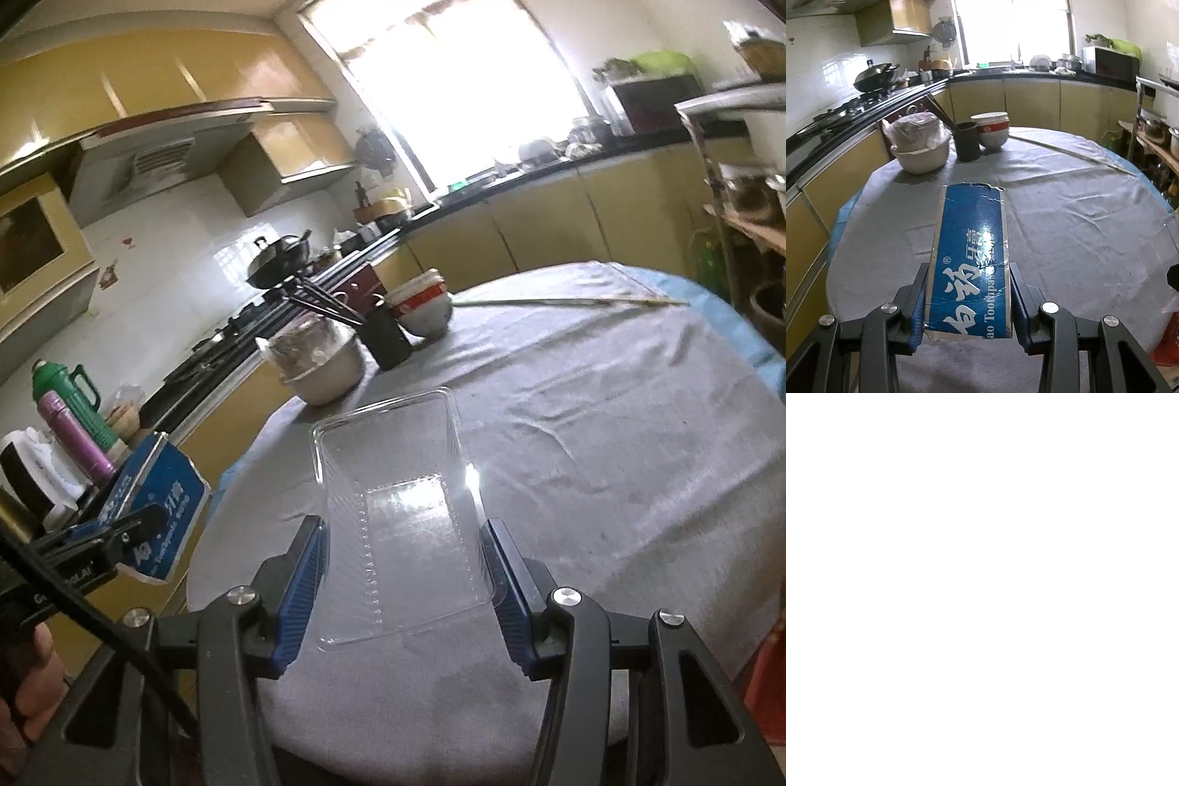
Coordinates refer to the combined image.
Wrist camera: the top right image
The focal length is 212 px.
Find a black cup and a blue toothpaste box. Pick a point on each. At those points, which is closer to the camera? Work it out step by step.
Black cup: pixel (967, 141), depth ≈ 57.8 cm
Blue toothpaste box: pixel (971, 256), depth ≈ 10.2 cm
Compare the depths: 10.2 < 57.8
Answer: blue toothpaste box
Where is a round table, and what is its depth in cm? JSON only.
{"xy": [1070, 219], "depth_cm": 38.2}
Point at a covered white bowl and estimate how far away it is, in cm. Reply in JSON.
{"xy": [920, 143], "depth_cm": 52.3}
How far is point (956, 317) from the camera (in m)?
0.08
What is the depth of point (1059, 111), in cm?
134.8
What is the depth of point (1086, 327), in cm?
6.6
